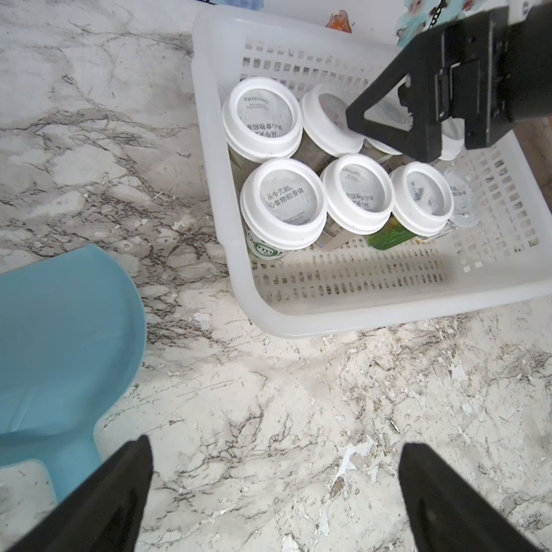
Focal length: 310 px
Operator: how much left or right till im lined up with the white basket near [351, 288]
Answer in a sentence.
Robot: To line the gripper up with the white basket near [351, 288], it needs to move 0.085 m to the right.
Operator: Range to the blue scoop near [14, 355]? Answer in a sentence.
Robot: The blue scoop near [14, 355] lies at roughly 0.220 m from the camera.
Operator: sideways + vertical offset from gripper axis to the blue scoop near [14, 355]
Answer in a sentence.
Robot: It's 0.186 m to the left and 0.056 m down in the gripper's frame.
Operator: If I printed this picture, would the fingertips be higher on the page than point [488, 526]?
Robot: Yes.
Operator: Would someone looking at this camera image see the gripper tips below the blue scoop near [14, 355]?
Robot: Yes.
